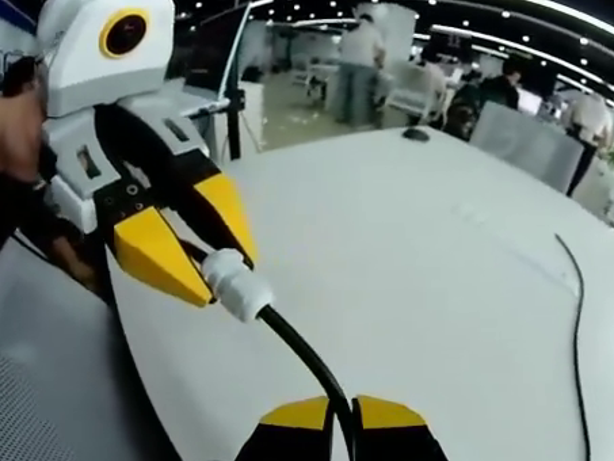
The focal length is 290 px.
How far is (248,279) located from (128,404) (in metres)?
0.255

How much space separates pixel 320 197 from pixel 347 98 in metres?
3.368

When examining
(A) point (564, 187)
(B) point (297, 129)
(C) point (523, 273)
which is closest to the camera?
(C) point (523, 273)

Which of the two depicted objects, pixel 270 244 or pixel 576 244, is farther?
pixel 576 244

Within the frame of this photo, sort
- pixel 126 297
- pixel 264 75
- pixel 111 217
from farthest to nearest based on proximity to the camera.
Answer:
1. pixel 264 75
2. pixel 126 297
3. pixel 111 217

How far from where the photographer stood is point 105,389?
21.3cm

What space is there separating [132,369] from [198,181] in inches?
10.40

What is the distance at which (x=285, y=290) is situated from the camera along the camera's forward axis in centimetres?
34.1

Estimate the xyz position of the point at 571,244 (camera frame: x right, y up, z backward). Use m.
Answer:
(0.614, -0.014, -0.458)

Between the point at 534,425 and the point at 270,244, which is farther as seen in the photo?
the point at 270,244

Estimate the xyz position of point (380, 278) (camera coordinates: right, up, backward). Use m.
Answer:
(0.095, -0.062, -0.362)

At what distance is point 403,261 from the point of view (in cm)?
39.3

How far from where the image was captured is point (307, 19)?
181.93 inches

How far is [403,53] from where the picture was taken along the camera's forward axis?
4.346 metres

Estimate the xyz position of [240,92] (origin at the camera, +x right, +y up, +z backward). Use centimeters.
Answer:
(-18.7, 38.0, -71.1)

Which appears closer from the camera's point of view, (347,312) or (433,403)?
(433,403)

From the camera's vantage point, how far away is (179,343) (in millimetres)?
271

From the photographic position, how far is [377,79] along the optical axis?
10.242 feet

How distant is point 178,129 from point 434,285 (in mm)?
347

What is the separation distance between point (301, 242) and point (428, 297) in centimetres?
19.6

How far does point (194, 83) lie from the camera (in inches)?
26.59

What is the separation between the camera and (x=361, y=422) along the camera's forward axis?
75 millimetres

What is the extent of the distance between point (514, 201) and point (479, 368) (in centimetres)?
54.9
